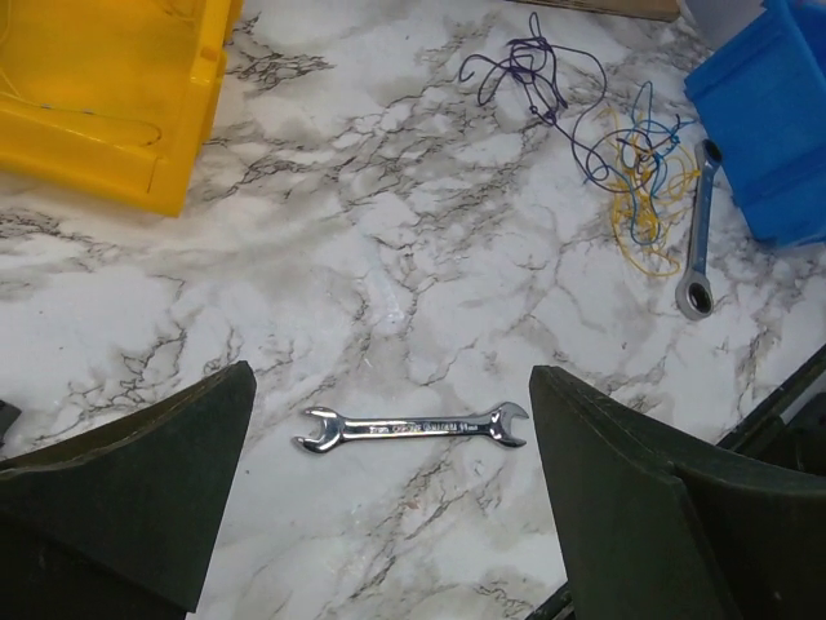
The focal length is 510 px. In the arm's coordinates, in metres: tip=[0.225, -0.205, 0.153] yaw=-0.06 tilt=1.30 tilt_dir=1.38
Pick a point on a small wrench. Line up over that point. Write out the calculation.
Small wrench: at (340, 429)
Going straight down, the gripper lands at: (290, 443)
Offset right in the image ≈ 0.025 m
Offset up in the image ≈ 0.008 m
Image right, in the arm's axes = (cos(yaw), sin(yaw)) = (cos(-0.06), sin(-0.06)) = (0.998, -0.060)
Image up, in the arm's axes = (-sin(yaw), cos(yaw)) = (0.060, 0.998)
Move = offset right × image right + offset up × image up = 0.025 × (0.998, -0.060) + 0.008 × (0.060, 0.998) = (0.025, 0.006) m
Goal = tip + move = (0.225, -0.205) + (0.025, 0.006) = (0.250, -0.199) m
Distance to move = √(0.025² + 0.006²) = 0.026 m
Lined up before the move (within 0.02 m)? 0.026 ≥ 0.02, so no
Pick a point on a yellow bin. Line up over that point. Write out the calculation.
Yellow bin: at (110, 83)
Going straight down, the gripper lands at: (290, 443)
Offset right in the image ≈ -0.120 m
Offset up in the image ≈ 0.184 m
Image right, in the arm's axes = (cos(yaw), sin(yaw)) = (cos(-0.06), sin(-0.06)) = (0.998, -0.060)
Image up, in the arm's axes = (-sin(yaw), cos(yaw)) = (0.060, 0.998)
Move = offset right × image right + offset up × image up = -0.120 × (0.998, -0.060) + 0.184 × (0.060, 0.998) = (-0.109, 0.191) m
Goal = tip + move = (0.225, -0.205) + (-0.109, 0.191) = (0.116, -0.014) m
Distance to move = √((-0.109)² + 0.191²) = 0.220 m
Lined up before the move (within 0.02 m)? 0.220 ≥ 0.02, so no
